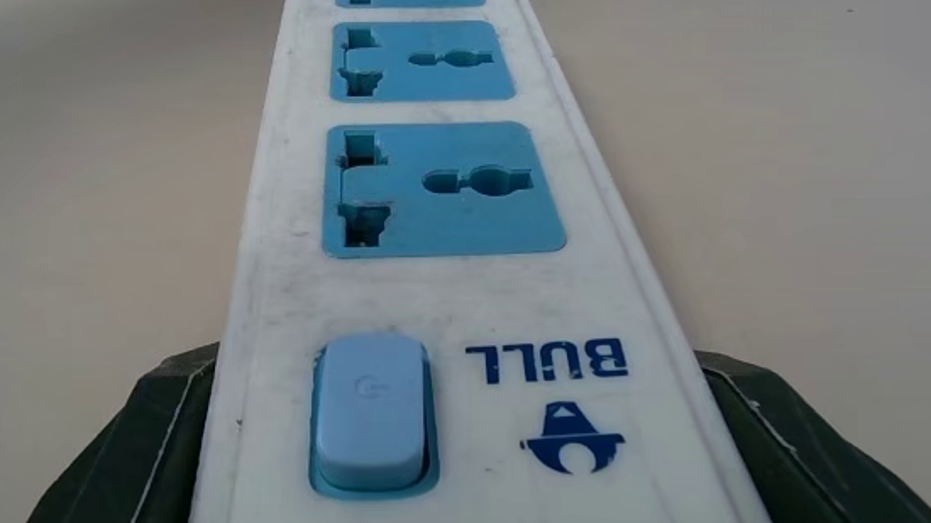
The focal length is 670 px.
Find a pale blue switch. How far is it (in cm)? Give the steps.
Location: (369, 432)
Edge pixels: (315, 412), (424, 412)
Span in the image = 424 - 315 = 109 px
Actual span ≈ 1.1 cm
Distance from the camera = focal length * actual span / span in the image = 670 * 1.1 / 109 = 6.8 cm
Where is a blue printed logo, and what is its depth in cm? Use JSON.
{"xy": [564, 429], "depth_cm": 6.8}
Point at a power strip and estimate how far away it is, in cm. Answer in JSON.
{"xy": [452, 313], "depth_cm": 7.9}
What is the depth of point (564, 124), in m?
0.111
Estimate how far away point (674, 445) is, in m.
0.066
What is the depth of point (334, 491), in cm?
6.4
